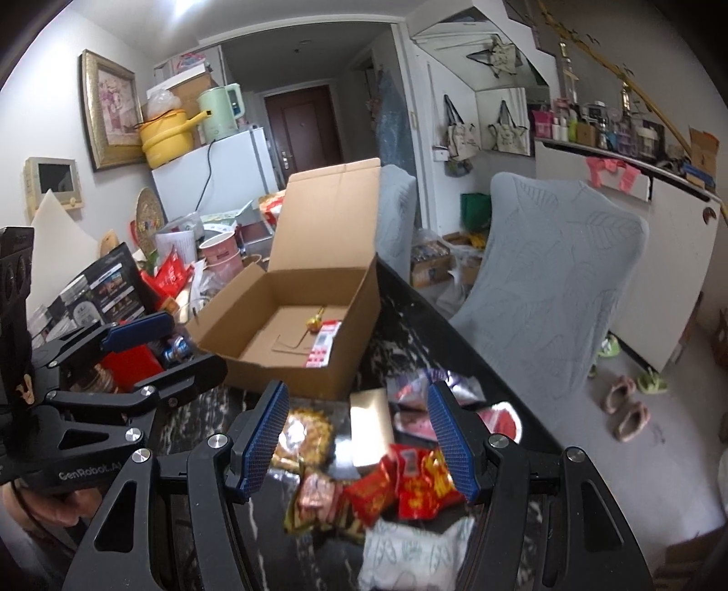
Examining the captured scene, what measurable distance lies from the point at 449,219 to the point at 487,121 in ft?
3.16

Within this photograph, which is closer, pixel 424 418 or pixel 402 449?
pixel 402 449

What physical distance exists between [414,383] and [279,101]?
13.167 feet

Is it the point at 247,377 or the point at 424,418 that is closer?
the point at 424,418

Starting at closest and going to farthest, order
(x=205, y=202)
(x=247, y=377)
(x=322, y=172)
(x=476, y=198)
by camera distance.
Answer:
(x=247, y=377), (x=322, y=172), (x=205, y=202), (x=476, y=198)

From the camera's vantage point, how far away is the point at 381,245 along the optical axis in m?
0.81

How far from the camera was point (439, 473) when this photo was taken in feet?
0.77

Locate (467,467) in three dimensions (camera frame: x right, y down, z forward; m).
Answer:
(0.032, 0.045, 0.068)

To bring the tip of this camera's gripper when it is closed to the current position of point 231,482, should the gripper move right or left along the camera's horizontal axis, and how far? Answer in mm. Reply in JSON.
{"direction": "left", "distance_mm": 35}

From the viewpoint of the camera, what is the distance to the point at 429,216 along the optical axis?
6.817ft

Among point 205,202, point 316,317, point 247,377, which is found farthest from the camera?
point 205,202

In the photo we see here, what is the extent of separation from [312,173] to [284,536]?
0.66m

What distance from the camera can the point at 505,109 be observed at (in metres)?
1.69

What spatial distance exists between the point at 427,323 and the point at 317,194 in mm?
348

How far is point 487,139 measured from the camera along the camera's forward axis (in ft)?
5.98

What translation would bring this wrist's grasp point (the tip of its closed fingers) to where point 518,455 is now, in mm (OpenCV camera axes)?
(45, 6, -65)

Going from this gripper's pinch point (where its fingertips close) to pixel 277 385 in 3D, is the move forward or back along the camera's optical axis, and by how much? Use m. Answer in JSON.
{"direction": "back", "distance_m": 0.023}

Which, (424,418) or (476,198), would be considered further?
(476,198)

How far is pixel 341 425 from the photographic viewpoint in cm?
33.9

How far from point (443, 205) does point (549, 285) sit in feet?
5.70

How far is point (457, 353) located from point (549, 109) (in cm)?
175.0

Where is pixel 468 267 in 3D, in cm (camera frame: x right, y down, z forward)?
(66.7, -25.9, 160.0)

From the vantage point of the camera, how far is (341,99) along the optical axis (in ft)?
9.63

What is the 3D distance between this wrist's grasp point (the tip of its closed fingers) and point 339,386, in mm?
229

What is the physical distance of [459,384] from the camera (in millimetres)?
316

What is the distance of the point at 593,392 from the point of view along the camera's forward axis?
0.94 meters

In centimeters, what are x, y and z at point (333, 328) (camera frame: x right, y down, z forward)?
(-4.3, 3.0, 48.5)
